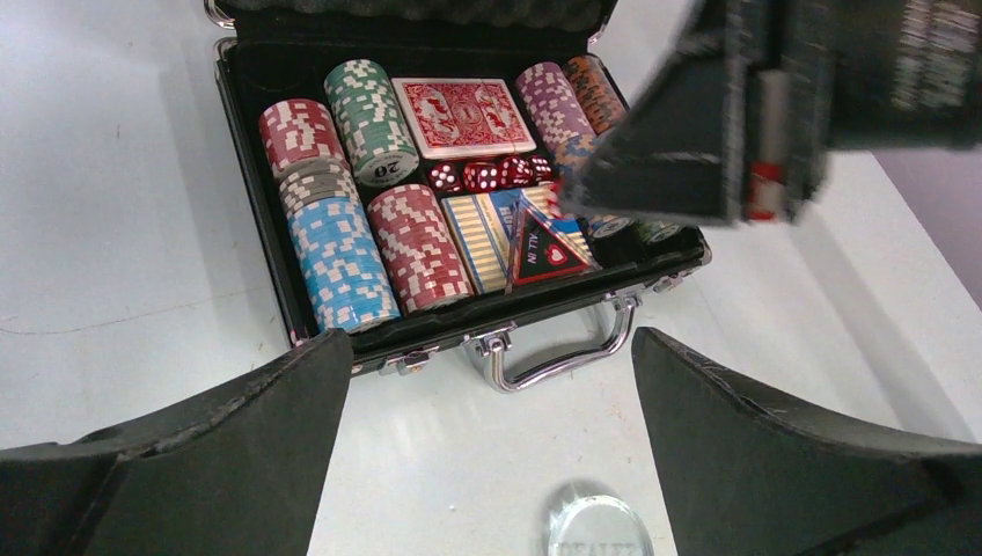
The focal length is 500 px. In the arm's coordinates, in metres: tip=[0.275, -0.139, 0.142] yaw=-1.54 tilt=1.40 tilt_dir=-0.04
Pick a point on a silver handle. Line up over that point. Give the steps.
Silver handle: at (489, 344)
Where the gripper would land: (389, 430)
Offset right in the picture ≈ 0.043 m
Offset up in the picture ≈ 0.043 m
Picture right, in the arm's axes = (cos(yaw), sin(yaw)) = (cos(-1.54), sin(-1.54)) = (0.031, -1.000)
Picture up, in the arm's axes = (-sin(yaw), cos(yaw)) = (1.000, 0.031)
Move = offset right × picture right + offset up × picture up = 0.043 × (0.031, -1.000) + 0.043 × (1.000, 0.031) = (0.044, -0.042) m
Target = tip + move = (0.275, -0.139) + (0.044, -0.042) = (0.319, -0.181) m
Length of the move = √(0.044² + (-0.042)²) = 0.061 m
Lined up before the move (within 0.02 m)? 0.061 ≥ 0.02, so no
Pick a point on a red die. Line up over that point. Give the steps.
Red die: at (445, 182)
Where the gripper would land: (389, 430)
Offset right in the picture ≈ 0.015 m
Offset up in the picture ≈ 0.148 m
Picture right, in the arm's axes = (cos(yaw), sin(yaw)) = (cos(-1.54), sin(-1.54)) = (0.031, -1.000)
Picture up, in the arm's axes = (-sin(yaw), cos(yaw)) = (1.000, 0.031)
Move = offset right × picture right + offset up × picture up = 0.015 × (0.031, -1.000) + 0.148 × (1.000, 0.031) = (0.148, -0.010) m
Target = tip + move = (0.275, -0.139) + (0.148, -0.010) = (0.423, -0.149) m
Length of the move = √(0.148² + (-0.010)²) = 0.148 m
Lined up before the move (within 0.02 m)? 0.148 ≥ 0.02, so no
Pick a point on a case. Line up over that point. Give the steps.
Case: at (427, 37)
Where the gripper would land: (389, 430)
Offset right in the picture ≈ -0.009 m, ignoring height (the point only appears right of the landing spot because of the viewpoint)
Offset up in the picture ≈ 0.252 m
Picture right, in the arm's axes = (cos(yaw), sin(yaw)) = (cos(-1.54), sin(-1.54)) = (0.031, -1.000)
Picture up, in the arm's axes = (-sin(yaw), cos(yaw)) = (1.000, 0.031)
Move = offset right × picture right + offset up × picture up = -0.009 × (0.031, -1.000) + 0.252 × (1.000, 0.031) = (0.252, 0.017) m
Target = tip + move = (0.275, -0.139) + (0.252, 0.017) = (0.527, -0.122) m
Length of the move = √(0.252² + 0.017²) = 0.253 m
Lined up before the move (within 0.02 m)? 0.253 ≥ 0.02, so no
